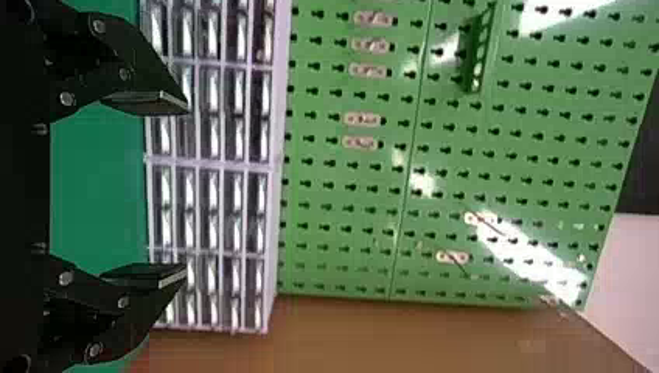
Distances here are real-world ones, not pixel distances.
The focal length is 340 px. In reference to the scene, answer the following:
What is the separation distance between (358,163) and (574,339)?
2.346 ft

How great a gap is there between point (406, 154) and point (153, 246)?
1.958ft

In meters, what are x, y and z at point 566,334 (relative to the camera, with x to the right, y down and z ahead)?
(0.614, 0.380, 0.865)

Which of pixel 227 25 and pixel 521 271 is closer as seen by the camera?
pixel 227 25

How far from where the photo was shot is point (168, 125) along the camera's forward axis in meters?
0.623

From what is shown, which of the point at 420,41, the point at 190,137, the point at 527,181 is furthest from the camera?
the point at 527,181

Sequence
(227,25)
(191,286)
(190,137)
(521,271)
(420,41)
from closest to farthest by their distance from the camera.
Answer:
1. (227,25)
2. (190,137)
3. (191,286)
4. (420,41)
5. (521,271)

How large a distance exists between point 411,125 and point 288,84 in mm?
304

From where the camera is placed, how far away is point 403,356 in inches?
29.30

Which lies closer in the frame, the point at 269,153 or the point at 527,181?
the point at 269,153

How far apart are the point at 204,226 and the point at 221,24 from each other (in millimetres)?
378

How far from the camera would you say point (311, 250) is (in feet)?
2.896

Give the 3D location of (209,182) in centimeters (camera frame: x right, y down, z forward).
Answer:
(-23.9, -1.4, 65.6)

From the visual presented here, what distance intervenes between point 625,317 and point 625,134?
2.136 feet

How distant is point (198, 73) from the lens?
23.59 inches

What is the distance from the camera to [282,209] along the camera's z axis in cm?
85.2

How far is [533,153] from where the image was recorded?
823 millimetres

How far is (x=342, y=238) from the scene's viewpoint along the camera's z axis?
2.869 ft

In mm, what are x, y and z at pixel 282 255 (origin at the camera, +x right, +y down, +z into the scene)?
(-129, 174, 882)

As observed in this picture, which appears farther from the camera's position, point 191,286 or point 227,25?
point 191,286

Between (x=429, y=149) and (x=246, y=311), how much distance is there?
56.1 cm

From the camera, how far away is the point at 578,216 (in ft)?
2.848

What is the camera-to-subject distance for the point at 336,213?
33.76 inches
